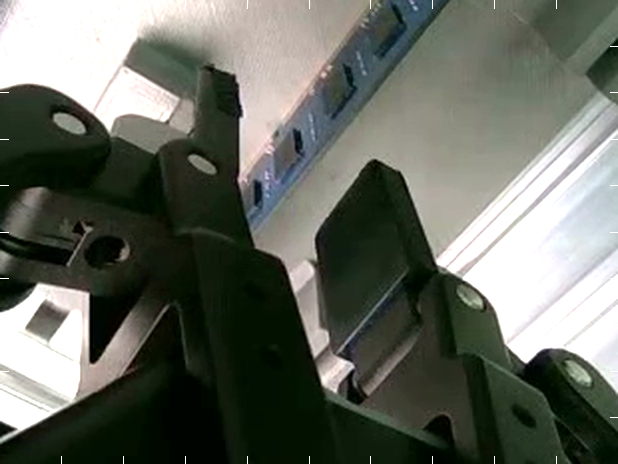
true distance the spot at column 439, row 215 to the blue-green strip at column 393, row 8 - 60 mm
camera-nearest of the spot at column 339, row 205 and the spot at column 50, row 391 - the spot at column 339, row 205
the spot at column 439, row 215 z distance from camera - 193 mm
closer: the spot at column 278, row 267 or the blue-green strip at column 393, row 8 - the spot at column 278, row 267
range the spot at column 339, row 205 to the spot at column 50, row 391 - 122 mm
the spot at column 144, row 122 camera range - 131 mm
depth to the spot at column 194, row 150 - 121 mm
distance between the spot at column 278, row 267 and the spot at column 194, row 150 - 30 mm
